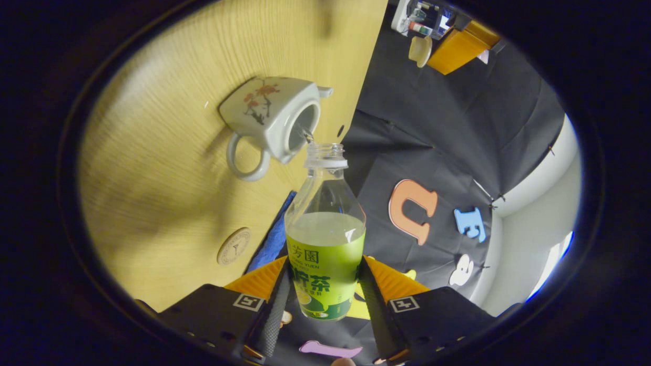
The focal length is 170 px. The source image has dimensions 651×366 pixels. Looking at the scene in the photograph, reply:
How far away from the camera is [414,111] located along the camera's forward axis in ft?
2.418

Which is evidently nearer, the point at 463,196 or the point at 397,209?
the point at 397,209

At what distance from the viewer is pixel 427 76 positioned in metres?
0.583

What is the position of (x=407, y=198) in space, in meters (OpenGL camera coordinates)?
(0.423, -0.091, -0.787)

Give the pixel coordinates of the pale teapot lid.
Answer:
(419,50)

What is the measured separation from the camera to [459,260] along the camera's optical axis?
681 mm

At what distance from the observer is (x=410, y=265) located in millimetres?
632

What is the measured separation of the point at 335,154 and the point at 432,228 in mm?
904

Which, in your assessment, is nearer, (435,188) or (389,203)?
(389,203)

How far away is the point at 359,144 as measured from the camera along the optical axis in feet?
2.838

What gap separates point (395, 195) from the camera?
30.65 inches

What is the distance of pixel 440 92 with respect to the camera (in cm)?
58.9

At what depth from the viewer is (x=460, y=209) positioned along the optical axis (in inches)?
33.07

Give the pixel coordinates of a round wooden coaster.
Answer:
[234,246]

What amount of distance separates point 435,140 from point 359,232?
1.054 metres

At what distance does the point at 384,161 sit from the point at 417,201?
0.301 metres

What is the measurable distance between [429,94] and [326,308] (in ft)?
3.119

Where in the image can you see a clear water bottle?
(326, 238)

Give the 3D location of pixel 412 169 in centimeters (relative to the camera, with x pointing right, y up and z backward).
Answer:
(48.9, 8.6, -85.9)

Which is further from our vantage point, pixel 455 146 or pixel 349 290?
pixel 455 146
